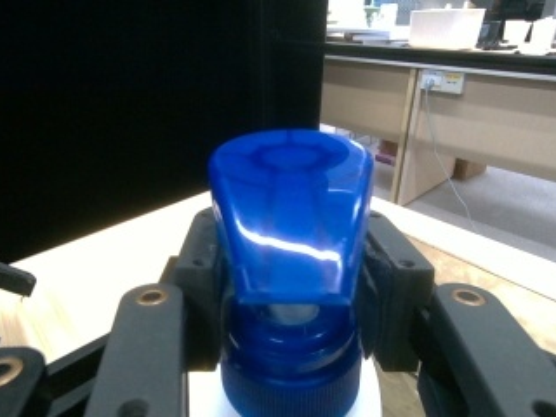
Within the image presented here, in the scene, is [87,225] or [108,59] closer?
[108,59]

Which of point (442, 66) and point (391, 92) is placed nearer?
point (442, 66)

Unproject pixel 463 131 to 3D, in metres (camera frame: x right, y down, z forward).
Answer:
(0.747, -0.315, 1.584)

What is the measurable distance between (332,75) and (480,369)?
1986mm

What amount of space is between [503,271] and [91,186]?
1.232 meters

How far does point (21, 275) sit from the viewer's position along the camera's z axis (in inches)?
13.62

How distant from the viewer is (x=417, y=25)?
1636mm

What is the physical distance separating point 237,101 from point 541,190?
1.687m

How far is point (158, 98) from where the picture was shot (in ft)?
4.365

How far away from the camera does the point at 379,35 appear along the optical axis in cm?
175.6

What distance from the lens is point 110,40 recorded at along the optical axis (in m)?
1.154

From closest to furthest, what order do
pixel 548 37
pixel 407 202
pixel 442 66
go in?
pixel 442 66 < pixel 548 37 < pixel 407 202

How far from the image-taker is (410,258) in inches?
3.08

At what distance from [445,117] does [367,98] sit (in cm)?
37.0

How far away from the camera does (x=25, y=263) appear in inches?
18.80

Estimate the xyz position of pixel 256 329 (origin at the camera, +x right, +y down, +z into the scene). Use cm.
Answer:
(-0.5, 2.5, 7.8)

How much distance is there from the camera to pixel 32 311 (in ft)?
1.319
